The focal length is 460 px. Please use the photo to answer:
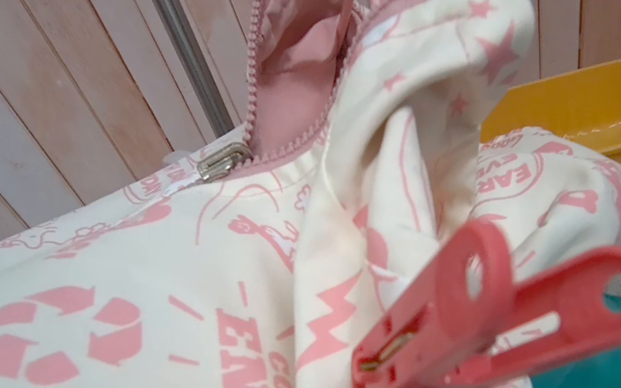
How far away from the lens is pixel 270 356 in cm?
10.5

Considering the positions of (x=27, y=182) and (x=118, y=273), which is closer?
(x=118, y=273)

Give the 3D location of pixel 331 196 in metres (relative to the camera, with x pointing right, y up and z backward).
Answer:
(0.006, -0.001, -0.111)

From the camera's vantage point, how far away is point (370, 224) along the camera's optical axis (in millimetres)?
97

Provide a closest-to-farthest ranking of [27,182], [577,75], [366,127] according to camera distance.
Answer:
[366,127] → [577,75] → [27,182]

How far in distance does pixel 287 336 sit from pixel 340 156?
0.041 m

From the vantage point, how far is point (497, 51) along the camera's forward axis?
0.356 feet

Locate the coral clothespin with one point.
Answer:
(504, 324)

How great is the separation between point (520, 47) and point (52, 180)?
63.5 cm

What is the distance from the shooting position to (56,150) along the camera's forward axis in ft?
2.105

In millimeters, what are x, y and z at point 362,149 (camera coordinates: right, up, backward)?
(12, 9, -109)

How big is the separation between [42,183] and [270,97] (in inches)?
19.94

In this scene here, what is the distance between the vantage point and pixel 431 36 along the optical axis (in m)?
0.111

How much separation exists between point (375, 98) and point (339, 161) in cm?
1.5

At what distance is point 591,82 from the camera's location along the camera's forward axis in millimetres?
458

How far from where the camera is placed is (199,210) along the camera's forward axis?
5.56 inches

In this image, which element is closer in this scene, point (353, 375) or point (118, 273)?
point (353, 375)

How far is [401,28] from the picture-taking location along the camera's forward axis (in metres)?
0.116
